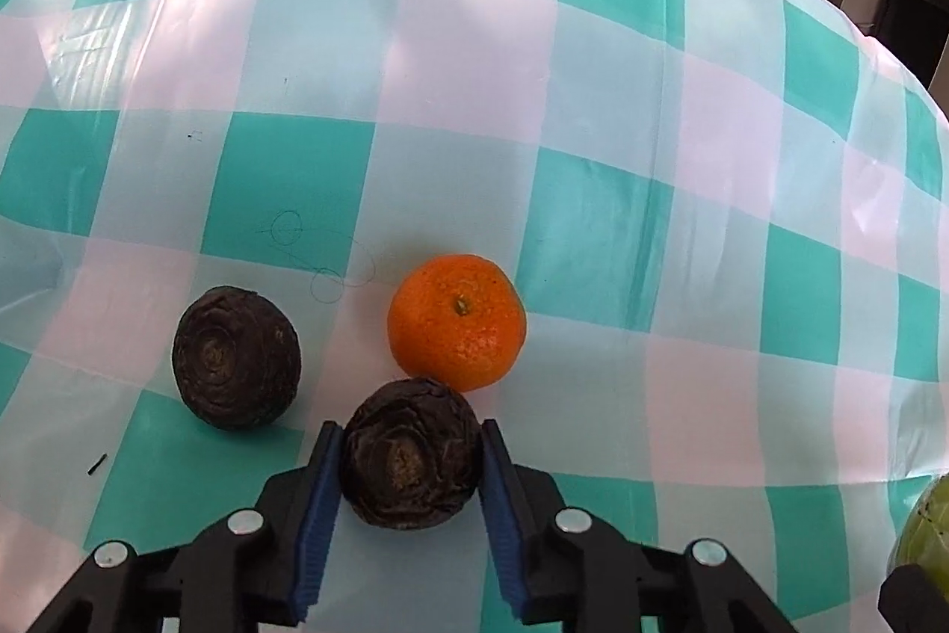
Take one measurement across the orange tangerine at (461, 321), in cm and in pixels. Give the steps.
Real size ≈ 4.0 cm
Edges: (392, 297), (523, 343)
Size in pixels = sqrt((523 - 392)^2 + (343 - 297)^2) = 139 px
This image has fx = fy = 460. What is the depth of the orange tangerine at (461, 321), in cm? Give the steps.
Depth = focal length * real size / size in pixels = 460 * 4.0 / 139 = 13.2 cm
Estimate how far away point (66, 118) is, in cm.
14.9
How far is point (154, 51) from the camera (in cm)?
14.7
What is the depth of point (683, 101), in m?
0.139
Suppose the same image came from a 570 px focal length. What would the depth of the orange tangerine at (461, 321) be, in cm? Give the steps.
Depth = focal length * real size / size in pixels = 570 * 4.0 / 139 = 16.4 cm
